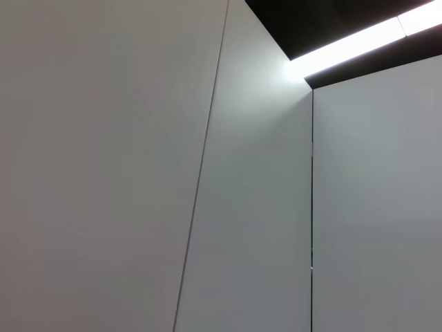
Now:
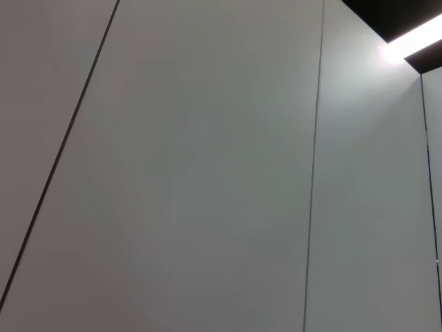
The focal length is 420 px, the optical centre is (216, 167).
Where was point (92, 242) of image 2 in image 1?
out of view
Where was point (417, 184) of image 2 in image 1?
[300, 193]
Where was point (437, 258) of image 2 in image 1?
[313, 265]
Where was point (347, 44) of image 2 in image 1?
[246, 48]
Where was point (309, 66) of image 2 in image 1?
[206, 62]
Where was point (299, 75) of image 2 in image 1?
[195, 70]
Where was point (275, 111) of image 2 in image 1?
[165, 104]
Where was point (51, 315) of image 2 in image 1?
out of view
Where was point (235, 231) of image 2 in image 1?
[106, 230]
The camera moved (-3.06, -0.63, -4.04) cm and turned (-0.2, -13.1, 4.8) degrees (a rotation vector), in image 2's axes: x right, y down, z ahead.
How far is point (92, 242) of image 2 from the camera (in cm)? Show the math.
In image 1: out of view, so can't triangulate
Depth by eye ≈ 41.5 cm
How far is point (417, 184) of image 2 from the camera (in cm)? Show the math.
In image 1: (300, 193)
Lens distortion: small
Without the rotation = (300, 193) rotated by (0.2, 13.1, -4.8) degrees = (409, 182)
Parallax in x = 409 − 417 = -8 px, too small to triangulate
Depth by eye ≈ 84.8 cm
